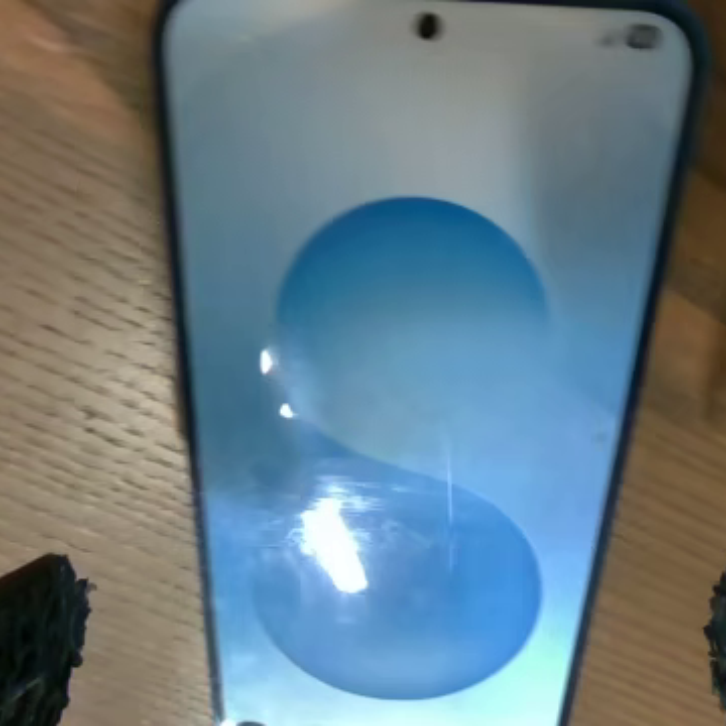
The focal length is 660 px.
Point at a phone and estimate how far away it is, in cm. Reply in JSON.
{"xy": [426, 150], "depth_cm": 9.2}
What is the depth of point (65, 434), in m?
0.12
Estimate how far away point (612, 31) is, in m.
0.09
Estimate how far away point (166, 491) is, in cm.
12.5
